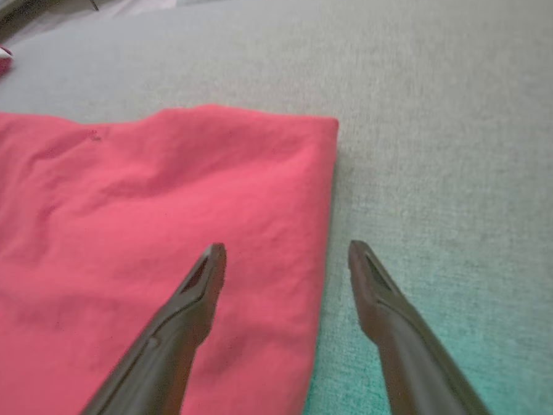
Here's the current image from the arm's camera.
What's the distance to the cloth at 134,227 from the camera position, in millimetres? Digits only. 127
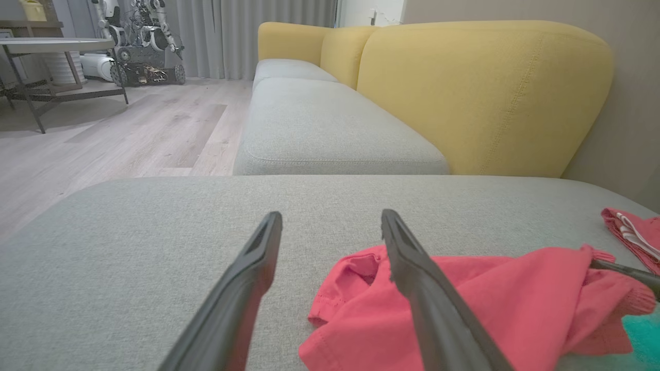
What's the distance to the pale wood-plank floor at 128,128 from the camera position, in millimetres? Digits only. 1512
